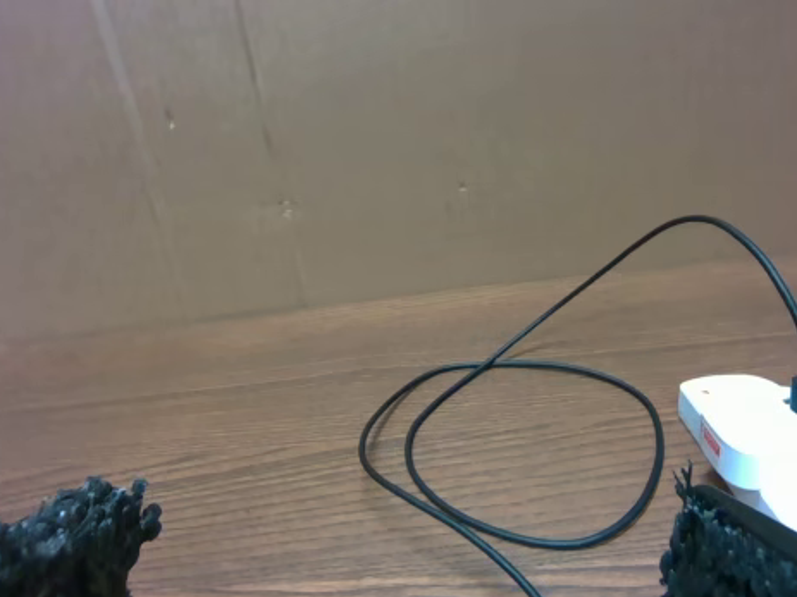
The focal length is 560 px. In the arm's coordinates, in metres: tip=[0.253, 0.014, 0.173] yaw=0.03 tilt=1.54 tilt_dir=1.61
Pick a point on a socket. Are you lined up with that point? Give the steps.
Socket: at (775, 436)
Where the gripper would land if lowered vertically: below the image
Error right in the image ≈ 0.166 m
Error up in the image ≈ 0.154 m
Image right, in the arm's axes = (cos(yaw), sin(yaw)) = (cos(0.03), sin(0.03)) = (1.000, 0.030)
Image up, in the arm's axes = (-sin(yaw), cos(yaw)) = (-0.030, 1.000)
Move = error right · image right + error up · image up = 0.166 · (1.000, 0.030) + 0.154 · (-0.030, 1.000) = (0.161, 0.159) m
Goal = tip + move = (0.253, 0.014) + (0.161, 0.159) = (0.414, 0.173) m
Length of the move = √(0.161² + 0.159²) = 0.226 m
Lined up (within 0.02 m)? 0.226 ≥ 0.02, so no
